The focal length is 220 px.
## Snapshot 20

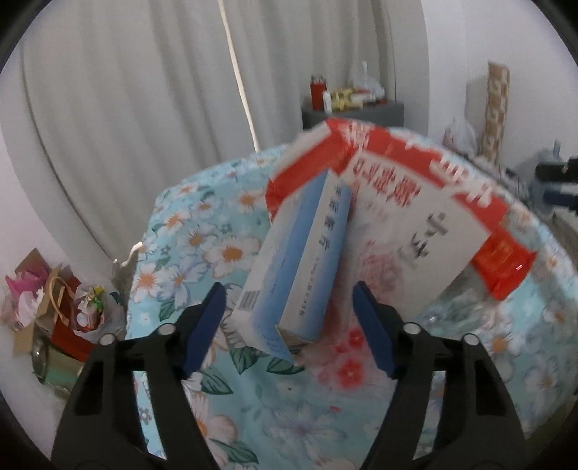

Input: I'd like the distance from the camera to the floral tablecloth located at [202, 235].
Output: 0.27 m
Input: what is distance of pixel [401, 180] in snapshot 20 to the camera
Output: 0.15 m
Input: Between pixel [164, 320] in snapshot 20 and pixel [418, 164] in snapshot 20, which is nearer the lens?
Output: pixel [418, 164] in snapshot 20
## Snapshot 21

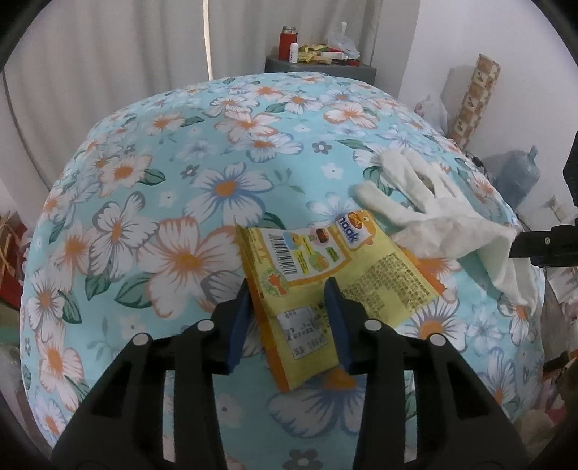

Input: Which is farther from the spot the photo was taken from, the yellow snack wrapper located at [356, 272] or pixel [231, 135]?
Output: pixel [231, 135]
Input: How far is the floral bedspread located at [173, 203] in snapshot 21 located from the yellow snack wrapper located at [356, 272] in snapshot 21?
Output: 0.14 m
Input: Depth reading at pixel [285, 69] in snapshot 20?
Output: 0.88 m
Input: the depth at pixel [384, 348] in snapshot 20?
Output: 0.07 m
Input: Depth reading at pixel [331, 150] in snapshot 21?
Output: 0.19 m
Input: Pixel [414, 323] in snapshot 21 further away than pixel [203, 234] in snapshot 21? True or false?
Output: false
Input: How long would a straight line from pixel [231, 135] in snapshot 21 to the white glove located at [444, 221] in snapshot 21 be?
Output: 0.21 m
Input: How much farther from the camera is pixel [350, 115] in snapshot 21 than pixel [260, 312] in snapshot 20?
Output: 0.13 m
